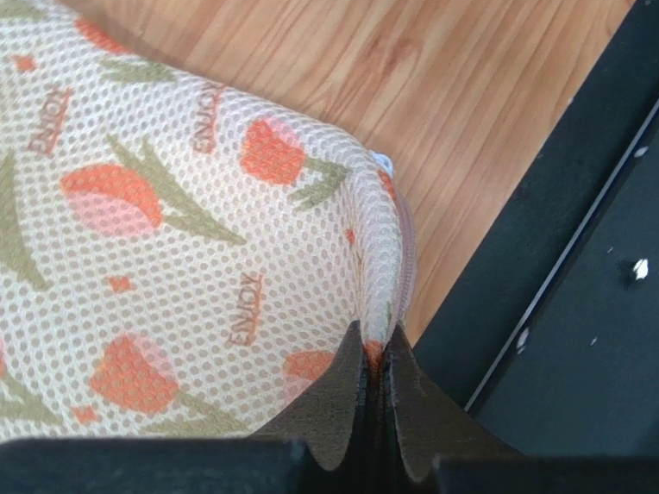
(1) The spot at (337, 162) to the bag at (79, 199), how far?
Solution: 7.7 centimeters
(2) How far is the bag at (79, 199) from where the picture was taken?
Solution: 17.2 centimeters
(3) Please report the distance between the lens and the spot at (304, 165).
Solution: 16.5 centimeters
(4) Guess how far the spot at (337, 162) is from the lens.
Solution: 16.2 centimeters
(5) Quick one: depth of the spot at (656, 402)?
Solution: 16.6 centimeters
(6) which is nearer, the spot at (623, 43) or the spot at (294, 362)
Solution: the spot at (294, 362)
